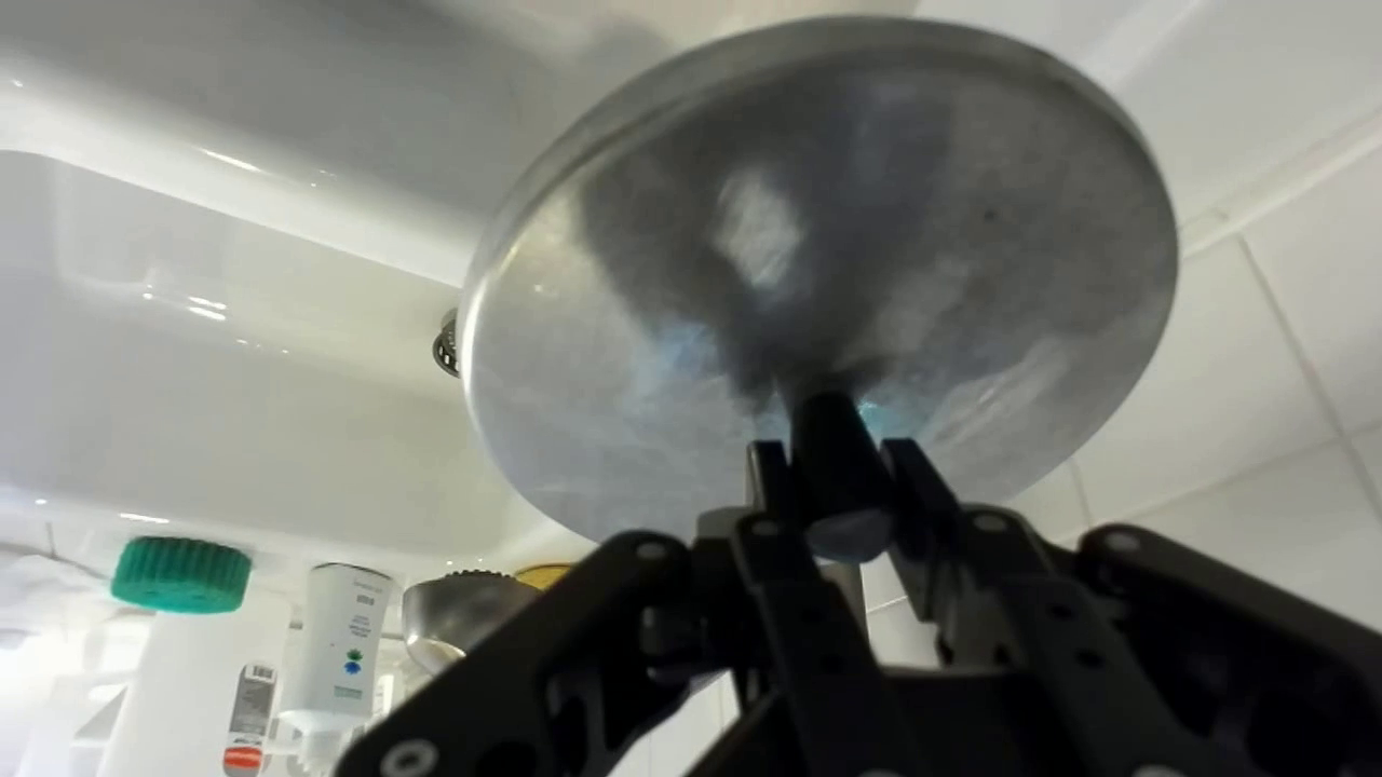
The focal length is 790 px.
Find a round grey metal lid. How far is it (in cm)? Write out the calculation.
Location: (1027, 270)
Endpoints: (461, 307), (1176, 232)
Apparent span = sqrt((1176 - 461)^2 + (307 - 232)^2) = 719 px
Real span ≈ 13.9 cm
Depth = focal length * real span / apparent span = 790 * 13.9 / 719 = 15.3 cm
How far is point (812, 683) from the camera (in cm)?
8.5
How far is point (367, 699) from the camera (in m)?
0.69
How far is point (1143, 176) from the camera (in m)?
0.14
